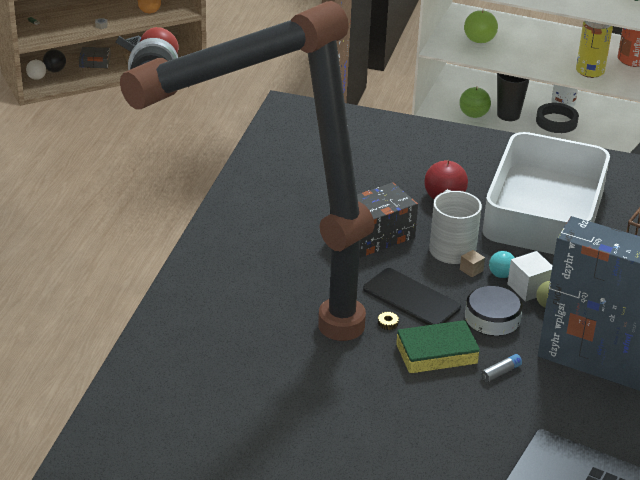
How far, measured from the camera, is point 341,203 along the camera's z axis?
2003 millimetres

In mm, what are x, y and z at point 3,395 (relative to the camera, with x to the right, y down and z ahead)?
(-680, 334, 3075)

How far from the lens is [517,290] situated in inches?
87.85

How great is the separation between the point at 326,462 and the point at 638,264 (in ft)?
1.65

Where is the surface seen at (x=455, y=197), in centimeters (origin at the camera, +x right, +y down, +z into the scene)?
(21.8, -6.8, 230.2)

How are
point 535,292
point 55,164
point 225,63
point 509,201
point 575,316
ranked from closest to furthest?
point 225,63 < point 575,316 < point 535,292 < point 509,201 < point 55,164

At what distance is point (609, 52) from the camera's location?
3.32m

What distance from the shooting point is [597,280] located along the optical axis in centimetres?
199.2

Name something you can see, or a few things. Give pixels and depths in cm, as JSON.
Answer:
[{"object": "ball", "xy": [501, 264], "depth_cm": 223.7}, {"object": "cube", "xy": [472, 263], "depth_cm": 224.9}]

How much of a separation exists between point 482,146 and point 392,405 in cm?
70.7

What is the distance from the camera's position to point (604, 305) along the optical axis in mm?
2010

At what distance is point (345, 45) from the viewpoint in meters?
3.53

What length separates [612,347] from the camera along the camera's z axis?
204.3 cm

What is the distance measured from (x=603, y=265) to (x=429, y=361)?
28.8cm

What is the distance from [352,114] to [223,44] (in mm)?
766

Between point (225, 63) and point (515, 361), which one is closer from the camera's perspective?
point (225, 63)

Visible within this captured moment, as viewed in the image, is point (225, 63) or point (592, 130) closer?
point (225, 63)

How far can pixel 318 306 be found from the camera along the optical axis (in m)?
2.19
